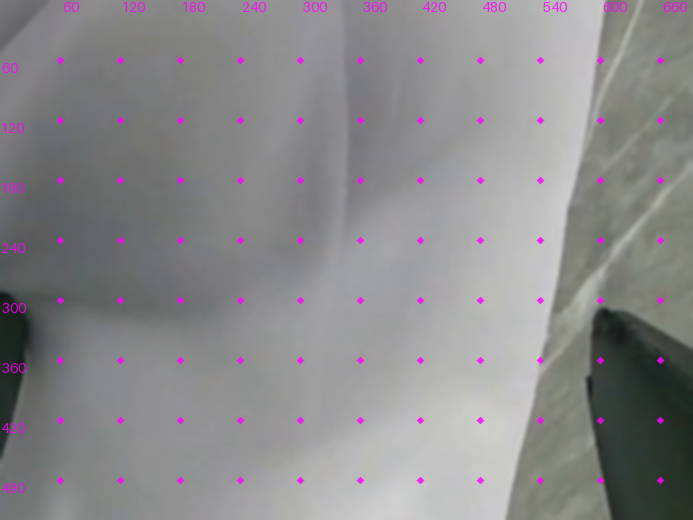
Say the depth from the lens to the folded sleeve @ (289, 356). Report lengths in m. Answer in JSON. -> {"value_m": 0.181}
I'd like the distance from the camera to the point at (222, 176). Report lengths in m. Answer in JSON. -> {"value_m": 0.158}
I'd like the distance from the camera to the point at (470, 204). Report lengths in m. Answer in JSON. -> {"value_m": 0.197}
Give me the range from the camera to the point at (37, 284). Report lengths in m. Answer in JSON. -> {"value_m": 0.147}
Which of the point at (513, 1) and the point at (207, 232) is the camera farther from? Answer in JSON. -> {"value": "point at (513, 1)"}
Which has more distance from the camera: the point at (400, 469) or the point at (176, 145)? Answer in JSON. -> {"value": "point at (400, 469)"}
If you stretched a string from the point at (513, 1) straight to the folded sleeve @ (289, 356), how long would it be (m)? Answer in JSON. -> {"value_m": 0.077}
